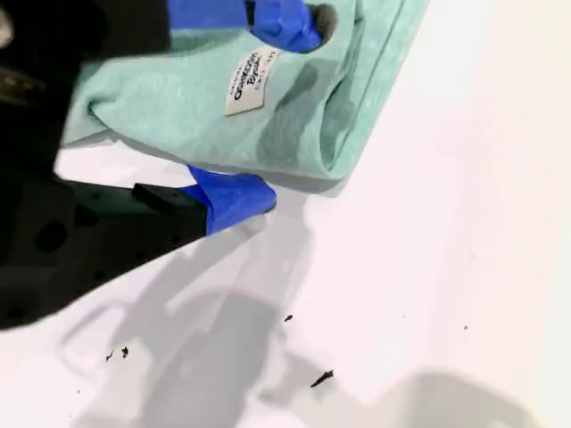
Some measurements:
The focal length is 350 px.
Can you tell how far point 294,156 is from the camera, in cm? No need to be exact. I'd estimate 9 cm.
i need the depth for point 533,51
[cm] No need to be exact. About 8 cm.
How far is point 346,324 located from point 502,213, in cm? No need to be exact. I get 4 cm.
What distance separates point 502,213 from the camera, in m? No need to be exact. About 0.07 m from the camera.
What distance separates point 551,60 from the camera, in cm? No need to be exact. Close to 8 cm.
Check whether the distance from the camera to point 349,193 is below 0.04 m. No.
